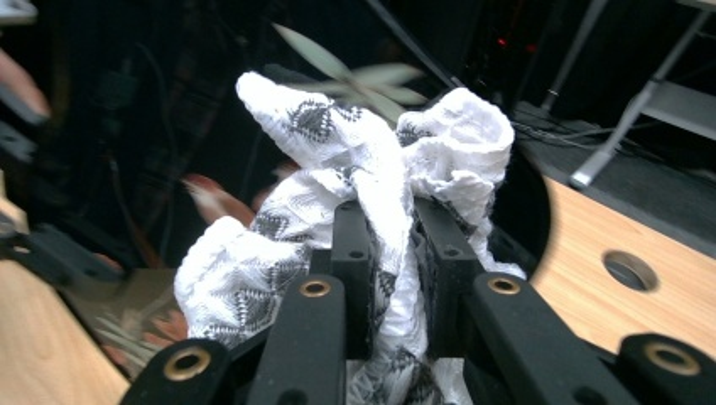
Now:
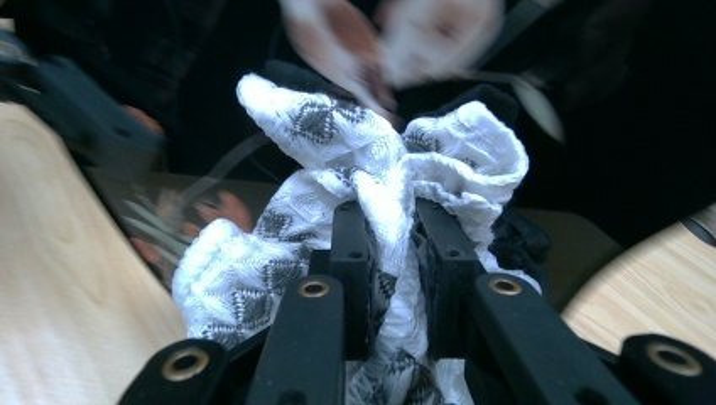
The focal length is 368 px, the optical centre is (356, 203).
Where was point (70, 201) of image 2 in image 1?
[49, 318]
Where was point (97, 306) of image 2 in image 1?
out of view
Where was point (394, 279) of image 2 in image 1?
moved
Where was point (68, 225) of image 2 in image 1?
[46, 341]
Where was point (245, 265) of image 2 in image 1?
moved
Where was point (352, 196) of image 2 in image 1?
moved
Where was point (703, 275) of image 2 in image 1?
[621, 317]
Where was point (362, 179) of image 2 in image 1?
moved
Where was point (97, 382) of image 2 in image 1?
out of view
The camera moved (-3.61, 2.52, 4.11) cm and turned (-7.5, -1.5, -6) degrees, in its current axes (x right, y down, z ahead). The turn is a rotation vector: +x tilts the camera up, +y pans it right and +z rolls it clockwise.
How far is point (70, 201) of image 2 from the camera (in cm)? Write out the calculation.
In image 1: (49, 318)
Lens distortion: small
With the camera's turn undone = (49, 318) rotated by (7.5, 1.5, 6) degrees = (65, 235)
Shift in y = 235 - 201 = 34 px
Pixels from centre = 235 - 203 = 32 px
Depth = (focal length × move down - pixels from centre × move ahead) / shift = (368 × 2.52 - 32 × 4.11) / 34 = (927.36 - 131.52) / 34 = 795.84 / 34 = 23.4 cm
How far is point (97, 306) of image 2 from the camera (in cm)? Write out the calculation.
In image 1: out of view, so can't triangulate
Depth ≈ 19.2 cm
